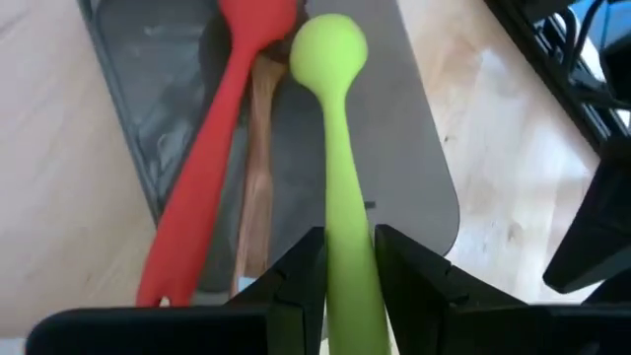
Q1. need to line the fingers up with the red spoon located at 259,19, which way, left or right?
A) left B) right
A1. A)

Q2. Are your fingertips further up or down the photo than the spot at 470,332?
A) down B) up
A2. B)

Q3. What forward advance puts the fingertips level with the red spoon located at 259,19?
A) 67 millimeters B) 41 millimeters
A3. A)

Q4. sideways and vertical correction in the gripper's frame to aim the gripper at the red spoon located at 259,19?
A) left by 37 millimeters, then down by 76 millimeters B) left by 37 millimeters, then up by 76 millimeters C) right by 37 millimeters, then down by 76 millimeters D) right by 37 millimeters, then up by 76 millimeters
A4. B)

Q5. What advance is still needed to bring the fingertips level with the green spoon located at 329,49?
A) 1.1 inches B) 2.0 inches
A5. B)

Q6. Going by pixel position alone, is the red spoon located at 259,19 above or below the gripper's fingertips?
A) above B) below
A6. A)

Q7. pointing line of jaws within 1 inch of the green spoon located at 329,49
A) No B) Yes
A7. A)

